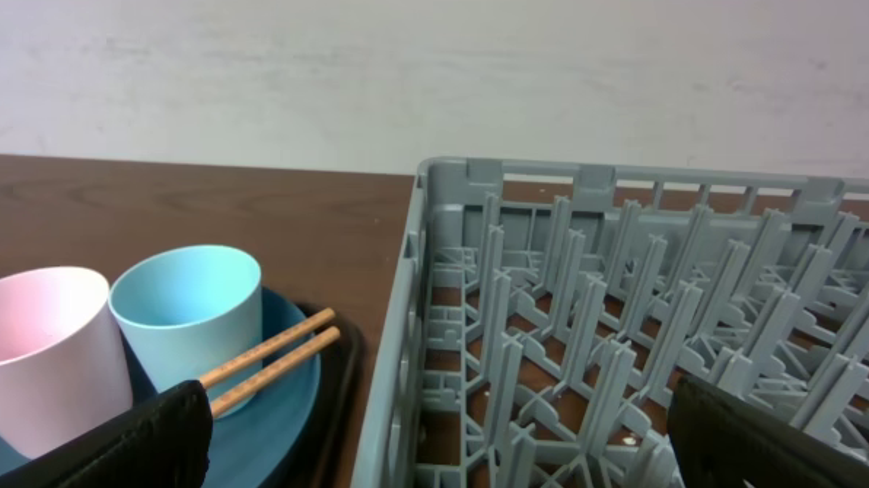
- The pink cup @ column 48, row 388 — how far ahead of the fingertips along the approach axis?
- 9.7 centimeters
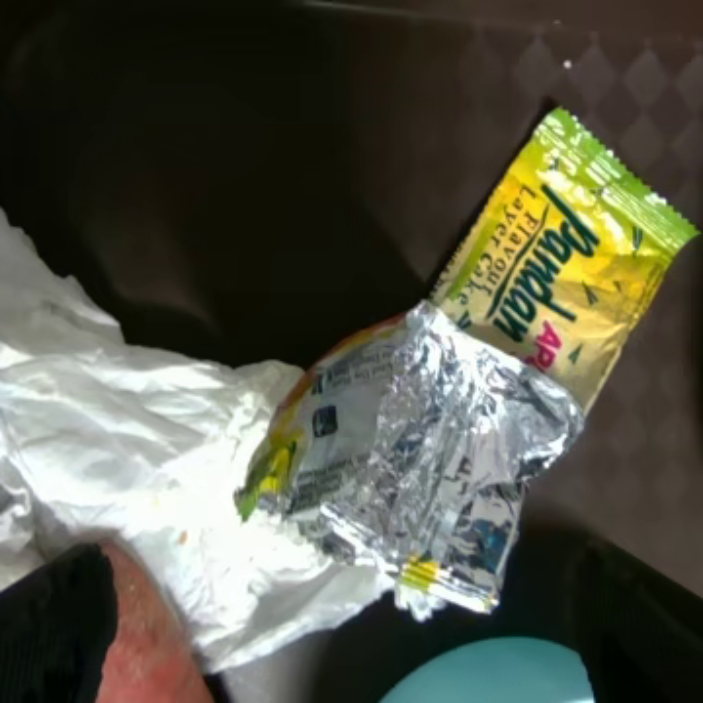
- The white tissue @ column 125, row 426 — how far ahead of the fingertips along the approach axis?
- 5.3 centimeters
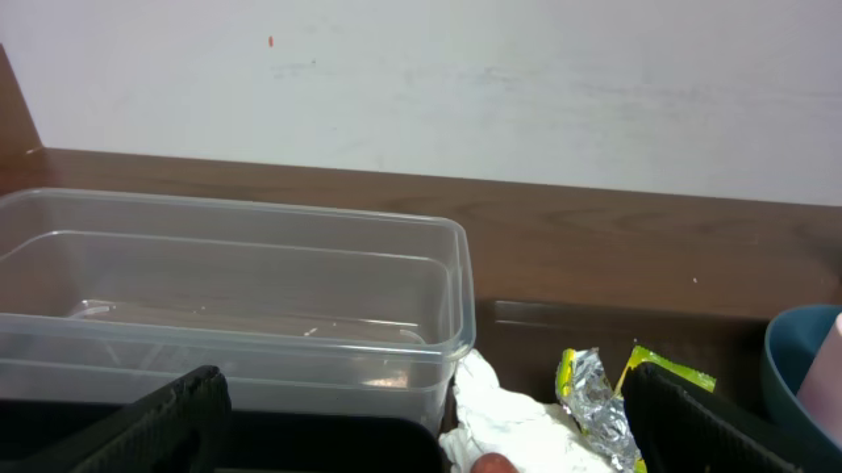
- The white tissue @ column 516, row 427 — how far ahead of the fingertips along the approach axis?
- 11.0 centimeters
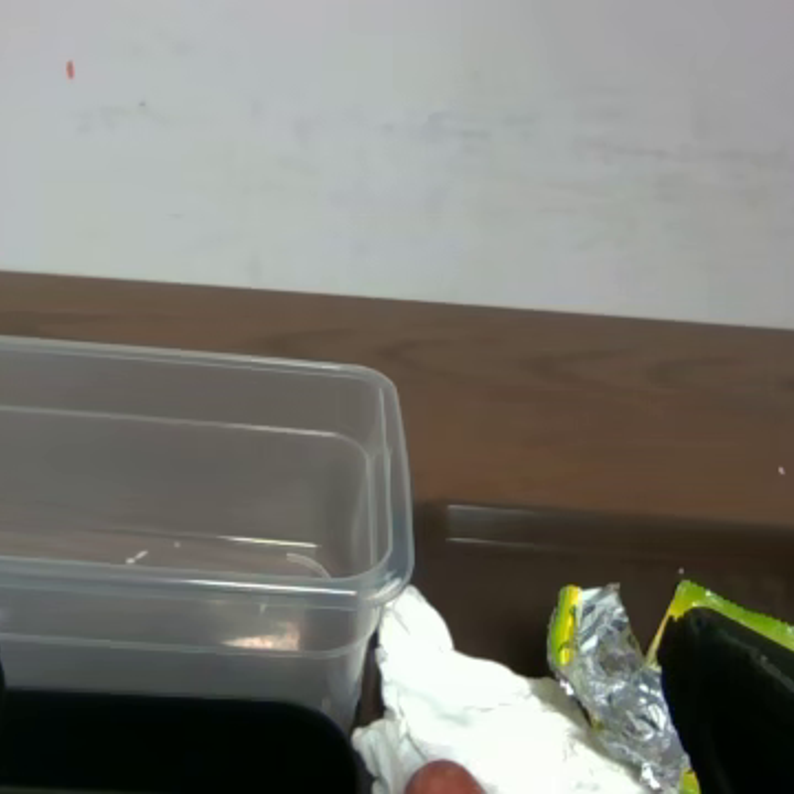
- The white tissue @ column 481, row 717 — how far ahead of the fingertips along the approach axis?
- 11.0 centimeters
